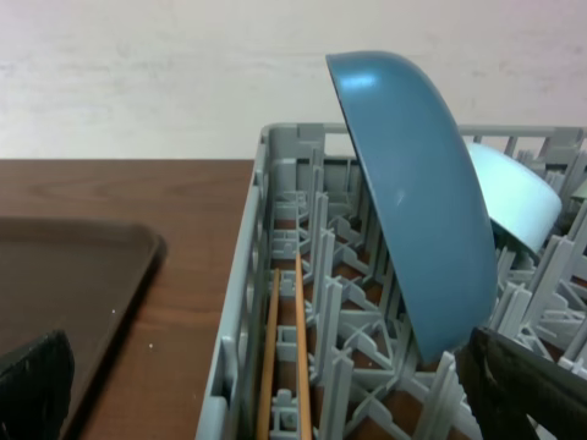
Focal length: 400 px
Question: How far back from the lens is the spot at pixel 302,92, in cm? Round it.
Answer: 57 cm.

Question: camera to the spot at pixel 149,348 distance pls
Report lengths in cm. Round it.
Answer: 30 cm.

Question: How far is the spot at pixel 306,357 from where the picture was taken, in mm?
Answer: 275 mm.

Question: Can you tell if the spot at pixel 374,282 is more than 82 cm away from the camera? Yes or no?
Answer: No.

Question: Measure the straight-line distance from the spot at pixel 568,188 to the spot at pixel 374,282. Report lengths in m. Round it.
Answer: 0.29 m.

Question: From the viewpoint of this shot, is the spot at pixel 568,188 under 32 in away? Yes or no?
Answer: Yes.

